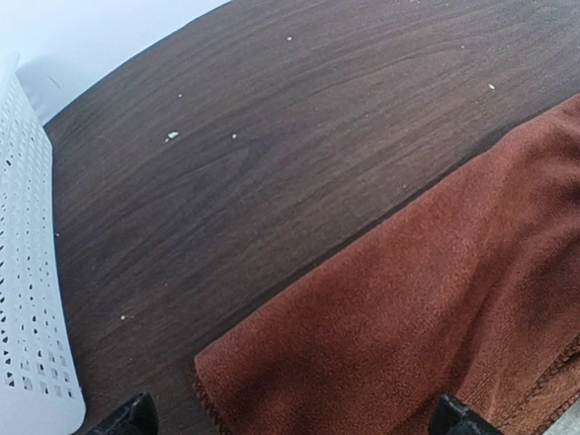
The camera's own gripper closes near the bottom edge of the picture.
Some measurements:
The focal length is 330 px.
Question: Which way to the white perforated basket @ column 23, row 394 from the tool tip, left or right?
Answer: left

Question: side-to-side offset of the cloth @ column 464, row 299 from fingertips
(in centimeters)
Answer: 8.3 centimeters to the right

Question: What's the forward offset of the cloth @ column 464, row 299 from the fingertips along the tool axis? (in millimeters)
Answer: roughly 60 millimeters

